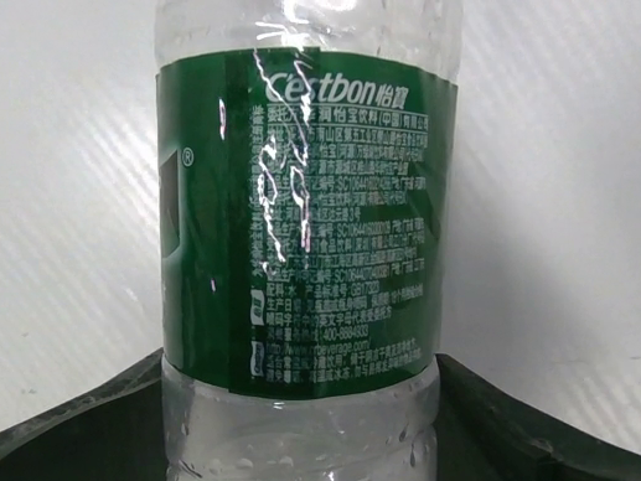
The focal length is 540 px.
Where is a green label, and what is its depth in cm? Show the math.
Pixel: (306, 133)
Edge pixels: (306, 48), (306, 398)
Apparent size = 398 − 48 = 350 px
True size ≈ 5.5 cm
Depth = focal length × true size ÷ apparent size = 540 × 5.5 ÷ 350 = 8.5 cm
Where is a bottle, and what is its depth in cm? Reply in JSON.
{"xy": [306, 87], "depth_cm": 8.1}
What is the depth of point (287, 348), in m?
0.088
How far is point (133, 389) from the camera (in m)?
0.107
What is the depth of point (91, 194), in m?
0.156
